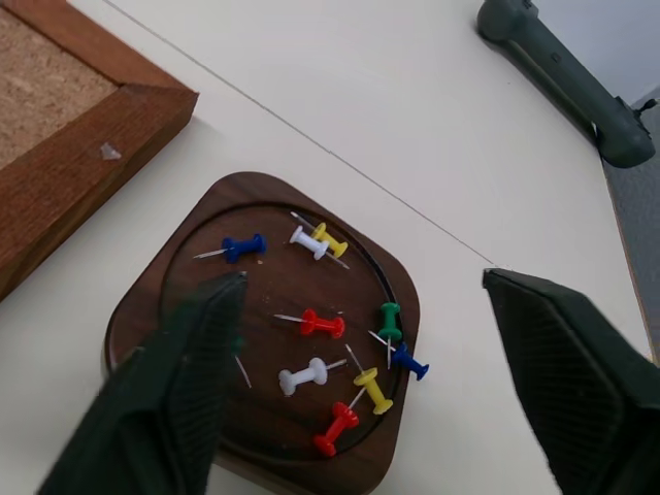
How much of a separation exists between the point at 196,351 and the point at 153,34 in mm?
170

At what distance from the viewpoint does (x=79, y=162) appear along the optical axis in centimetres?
11.8

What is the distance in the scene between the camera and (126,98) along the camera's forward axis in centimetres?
13.9

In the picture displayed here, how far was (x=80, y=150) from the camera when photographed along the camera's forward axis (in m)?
0.120

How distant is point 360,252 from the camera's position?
0.184m

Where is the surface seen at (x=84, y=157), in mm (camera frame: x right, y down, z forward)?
(-72, -28, 120)

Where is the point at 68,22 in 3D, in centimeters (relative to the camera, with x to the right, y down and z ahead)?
(-9.2, -8.2, 14.3)

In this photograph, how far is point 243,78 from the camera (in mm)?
202

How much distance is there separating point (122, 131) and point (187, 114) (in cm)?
3.7

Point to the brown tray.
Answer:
(269, 201)

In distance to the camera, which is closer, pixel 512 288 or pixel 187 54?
pixel 512 288

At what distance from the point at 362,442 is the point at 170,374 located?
0.357 feet

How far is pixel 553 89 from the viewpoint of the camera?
444mm

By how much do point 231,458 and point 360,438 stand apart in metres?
0.050

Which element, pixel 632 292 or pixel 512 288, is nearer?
pixel 512 288

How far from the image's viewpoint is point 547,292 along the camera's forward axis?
7.6 cm

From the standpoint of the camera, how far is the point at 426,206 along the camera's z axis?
0.807 feet

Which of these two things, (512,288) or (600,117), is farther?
(600,117)
